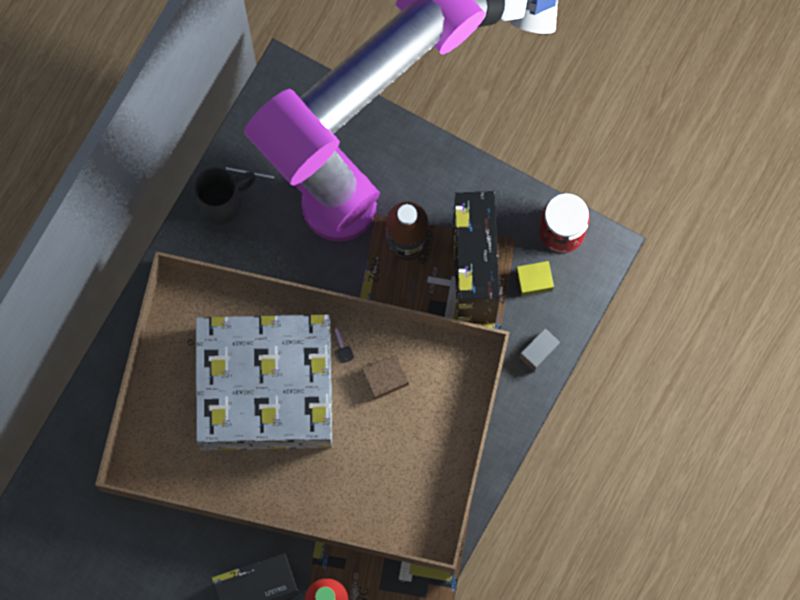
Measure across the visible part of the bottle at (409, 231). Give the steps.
True size ≈ 6.7 cm
Opposite edges: (386, 231), (427, 231)
Size in pixels = 427 − 386 = 41 px
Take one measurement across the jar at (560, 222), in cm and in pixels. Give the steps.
True size ≈ 7.4 cm
Opposite edges: (542, 218), (586, 228)
Size in pixels = √((586 − 542)² + (228 − 218)²) = 45 px
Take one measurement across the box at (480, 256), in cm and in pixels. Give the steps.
True size ≈ 6.9 cm
Opposite edges: (454, 258), (497, 256)
Size in pixels = √((497 − 454)² + (258 − 256)²) = 43 px
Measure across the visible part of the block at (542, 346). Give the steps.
True size ≈ 6.3 cm
Opposite edges: (526, 363), (553, 336)
Size in pixels = √((553 − 526)² + (363 − 336)²) = 38 px
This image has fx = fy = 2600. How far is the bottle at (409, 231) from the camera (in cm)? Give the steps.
Depth = focal length × true size / size in pixels = 2600 × 6.7 / 41 = 424.9 cm
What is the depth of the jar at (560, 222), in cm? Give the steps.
Depth = focal length × true size / size in pixels = 2600 × 7.4 / 45 = 427.6 cm
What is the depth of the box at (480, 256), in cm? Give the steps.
Depth = focal length × true size / size in pixels = 2600 × 6.9 / 43 = 417.2 cm
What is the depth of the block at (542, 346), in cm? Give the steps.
Depth = focal length × true size / size in pixels = 2600 × 6.3 / 38 = 431.1 cm
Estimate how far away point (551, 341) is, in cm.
430.5
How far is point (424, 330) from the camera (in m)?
4.35
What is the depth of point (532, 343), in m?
4.30
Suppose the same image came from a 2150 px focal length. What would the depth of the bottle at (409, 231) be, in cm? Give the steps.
Depth = focal length × true size / size in pixels = 2150 × 6.7 / 41 = 351.3 cm
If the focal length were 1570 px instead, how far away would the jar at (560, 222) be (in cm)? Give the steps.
Depth = focal length × true size / size in pixels = 1570 × 7.4 / 45 = 258.2 cm
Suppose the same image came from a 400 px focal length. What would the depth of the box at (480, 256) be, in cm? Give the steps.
Depth = focal length × true size / size in pixels = 400 × 6.9 / 43 = 64.2 cm
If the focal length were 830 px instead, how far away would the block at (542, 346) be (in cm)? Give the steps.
Depth = focal length × true size / size in pixels = 830 × 6.3 / 38 = 137.6 cm
